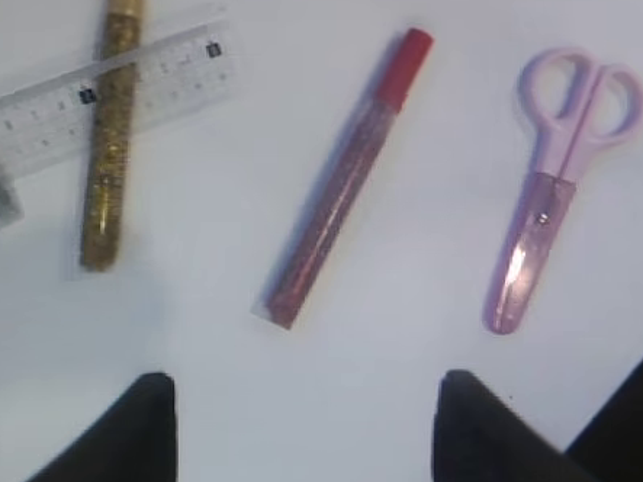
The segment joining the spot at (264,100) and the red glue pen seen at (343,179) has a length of 45 millimetres.
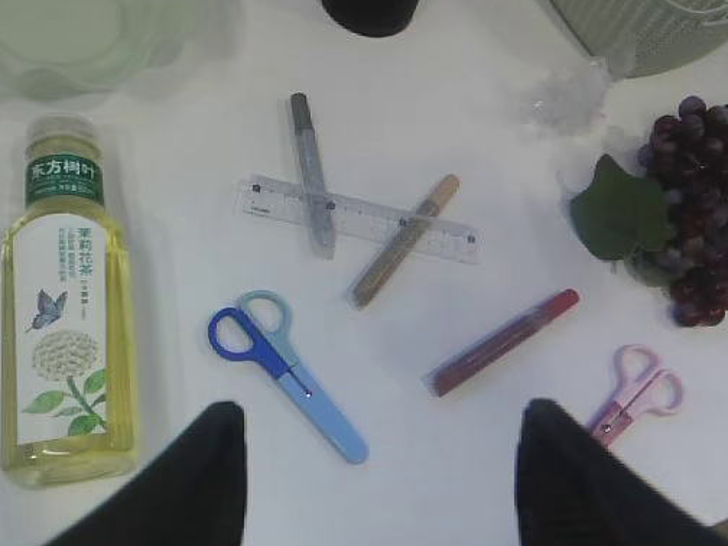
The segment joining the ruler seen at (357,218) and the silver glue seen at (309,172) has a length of 48 millimetres.
